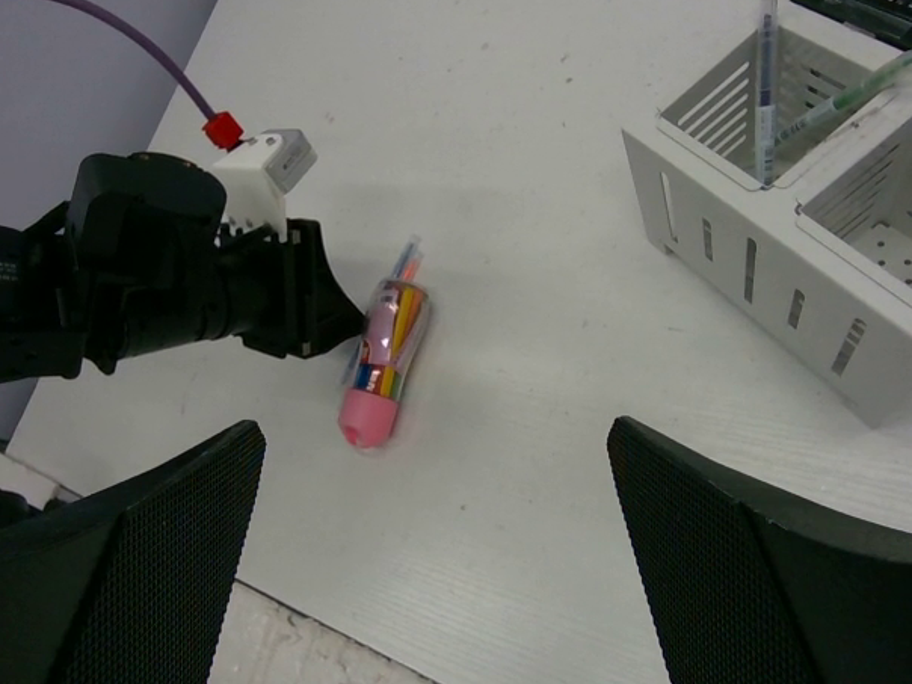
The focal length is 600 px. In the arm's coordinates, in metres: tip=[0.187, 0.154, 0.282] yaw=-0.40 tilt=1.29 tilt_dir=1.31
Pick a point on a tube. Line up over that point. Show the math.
Tube: at (381, 354)
Spot straight below the gripper: (629, 519)
Error right in the picture ~ -0.164 m
Error up in the picture ~ 0.127 m
Picture right, in the arm's axes = (cos(yaw), sin(yaw)) = (cos(-0.40), sin(-0.40)) = (0.921, -0.389)
Picture up, in the arm's axes = (-sin(yaw), cos(yaw)) = (0.389, 0.921)
Move = error right * picture right + error up * picture up = -0.164 * (0.921, -0.389) + 0.127 * (0.389, 0.921) = (-0.102, 0.181) m
Target = tip + move = (0.187, 0.154) + (-0.102, 0.181) = (0.085, 0.335) m
Distance to move = sqrt((-0.102)**2 + 0.181**2) = 0.208 m
Lined up before the move (within 0.02 m)? 0.208 >= 0.02, so no
